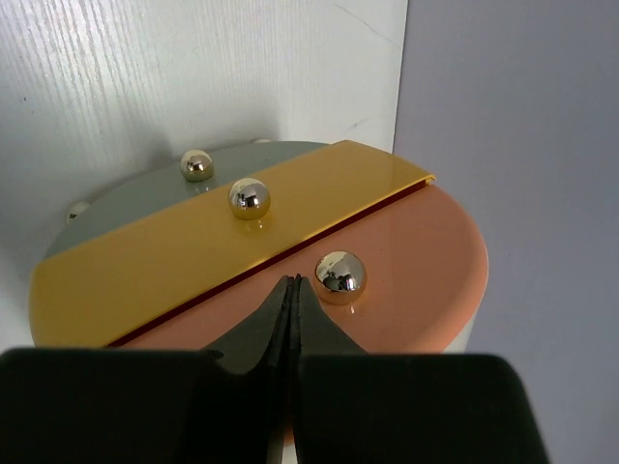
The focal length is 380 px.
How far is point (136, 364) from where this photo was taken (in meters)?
0.033

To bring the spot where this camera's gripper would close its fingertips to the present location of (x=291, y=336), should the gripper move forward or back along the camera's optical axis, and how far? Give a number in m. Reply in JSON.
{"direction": "back", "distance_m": 0.062}

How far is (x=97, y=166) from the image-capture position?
277 mm

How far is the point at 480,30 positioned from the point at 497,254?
0.746ft

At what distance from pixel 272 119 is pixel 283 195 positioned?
159mm

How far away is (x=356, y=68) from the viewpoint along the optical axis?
15.14 inches

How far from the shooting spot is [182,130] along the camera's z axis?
304mm

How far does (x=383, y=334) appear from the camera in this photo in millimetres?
147

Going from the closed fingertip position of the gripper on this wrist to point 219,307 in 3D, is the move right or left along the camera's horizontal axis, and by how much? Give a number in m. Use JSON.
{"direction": "left", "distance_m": 0.032}

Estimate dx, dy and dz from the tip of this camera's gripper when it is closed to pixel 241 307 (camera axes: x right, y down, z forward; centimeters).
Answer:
(-2.3, 1.3, 1.1)

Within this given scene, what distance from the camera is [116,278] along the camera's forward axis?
17.5 cm

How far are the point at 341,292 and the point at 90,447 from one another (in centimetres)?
13.0

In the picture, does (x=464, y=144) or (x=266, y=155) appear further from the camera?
(x=464, y=144)

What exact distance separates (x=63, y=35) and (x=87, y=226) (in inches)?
4.80

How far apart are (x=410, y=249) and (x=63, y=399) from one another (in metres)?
0.167

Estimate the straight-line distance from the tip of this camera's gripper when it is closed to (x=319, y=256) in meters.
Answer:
0.035

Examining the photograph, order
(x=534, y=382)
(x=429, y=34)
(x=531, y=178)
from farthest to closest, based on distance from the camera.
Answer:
(x=534, y=382)
(x=429, y=34)
(x=531, y=178)

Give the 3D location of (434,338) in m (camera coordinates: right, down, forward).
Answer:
(0.048, 0.039, 0.146)

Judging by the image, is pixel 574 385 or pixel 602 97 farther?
pixel 574 385

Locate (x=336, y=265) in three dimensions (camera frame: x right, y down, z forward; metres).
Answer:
(0.011, 0.012, 0.158)

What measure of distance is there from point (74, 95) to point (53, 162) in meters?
0.049

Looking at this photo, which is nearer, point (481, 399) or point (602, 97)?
point (481, 399)

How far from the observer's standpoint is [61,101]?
0.811ft

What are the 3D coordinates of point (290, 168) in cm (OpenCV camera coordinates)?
(-1.2, -4.4, 24.4)

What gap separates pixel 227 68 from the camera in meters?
0.305

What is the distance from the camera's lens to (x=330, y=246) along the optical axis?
0.187 m

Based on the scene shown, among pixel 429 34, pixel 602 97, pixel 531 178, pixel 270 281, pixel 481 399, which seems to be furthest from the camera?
pixel 429 34
